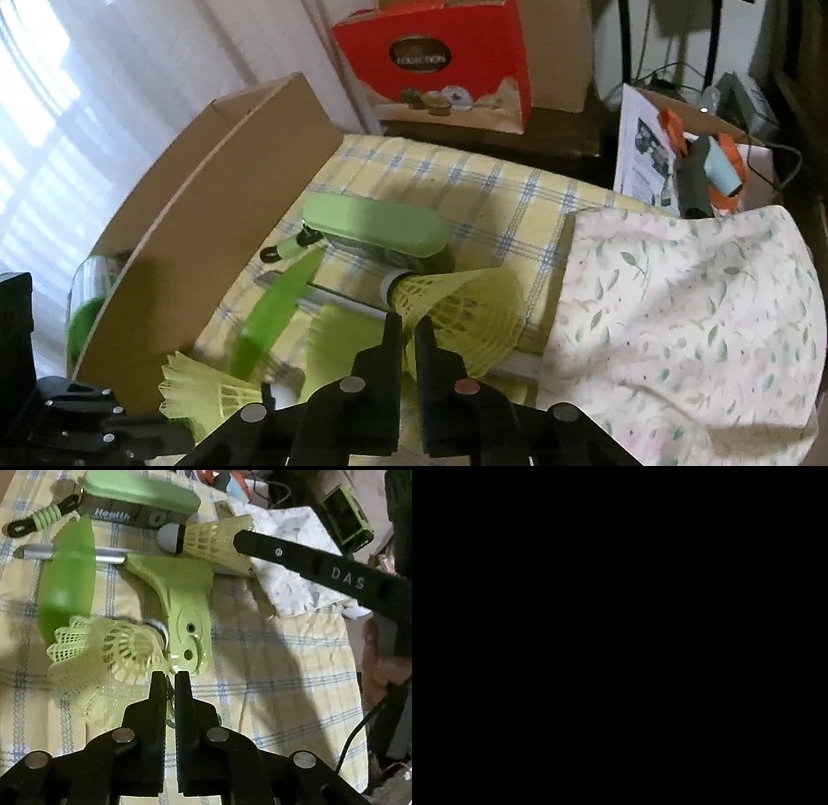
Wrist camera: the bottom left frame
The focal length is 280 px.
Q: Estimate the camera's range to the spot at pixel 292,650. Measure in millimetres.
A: 279
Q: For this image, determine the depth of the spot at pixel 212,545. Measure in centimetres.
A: 22.3
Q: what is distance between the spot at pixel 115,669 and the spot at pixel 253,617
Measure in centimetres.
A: 14.9
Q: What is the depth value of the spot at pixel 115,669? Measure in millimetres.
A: 158
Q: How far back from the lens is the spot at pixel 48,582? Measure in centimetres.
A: 15.6
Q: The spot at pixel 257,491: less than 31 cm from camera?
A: No.
